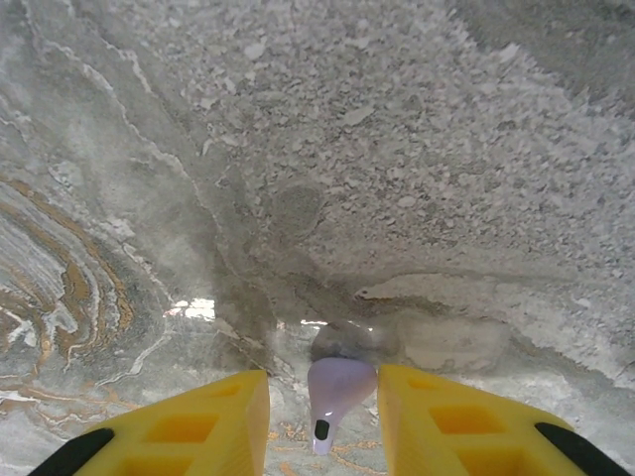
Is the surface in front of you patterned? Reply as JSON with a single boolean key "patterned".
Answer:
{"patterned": true}
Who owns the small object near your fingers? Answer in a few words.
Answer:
Can't tell from the photo
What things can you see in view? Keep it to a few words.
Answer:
A lilac earbud, yellow gripper fingers, a marbled stone-look surface
